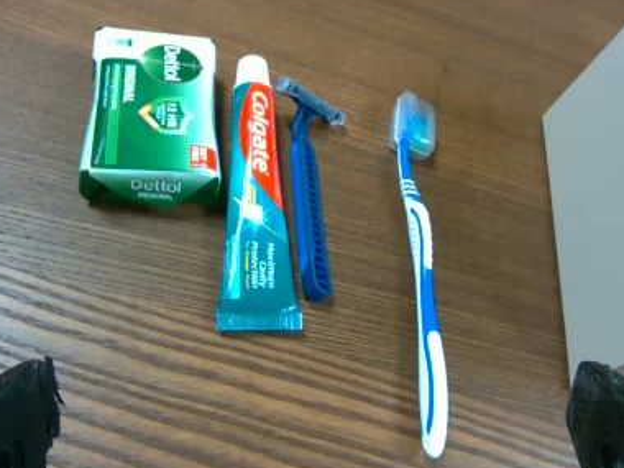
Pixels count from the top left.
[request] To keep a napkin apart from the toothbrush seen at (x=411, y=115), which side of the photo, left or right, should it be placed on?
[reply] left
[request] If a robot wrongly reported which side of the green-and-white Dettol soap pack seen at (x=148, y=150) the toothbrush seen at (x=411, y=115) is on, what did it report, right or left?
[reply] left
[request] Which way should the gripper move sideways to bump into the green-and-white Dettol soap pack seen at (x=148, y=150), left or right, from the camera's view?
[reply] left
